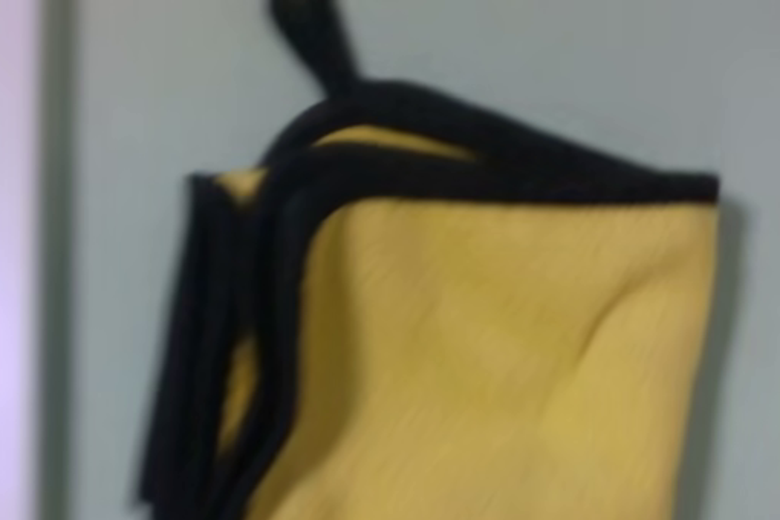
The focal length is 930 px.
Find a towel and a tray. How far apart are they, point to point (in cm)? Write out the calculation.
Towel: pixel (484, 442), depth ≈ 26.8 cm
Tray: pixel (117, 308), depth ≈ 27.8 cm
Difference in the image plane ≈ 11.5 cm
Depth difference = 27.8 − 26.8 = 1.0 cm
Total distance = √(difference in the image plane² + depth difference²) = √(11.5² + 1.0²) = 11.5 cm
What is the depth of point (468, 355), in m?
0.269
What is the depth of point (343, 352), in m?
0.263
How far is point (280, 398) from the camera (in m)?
0.258
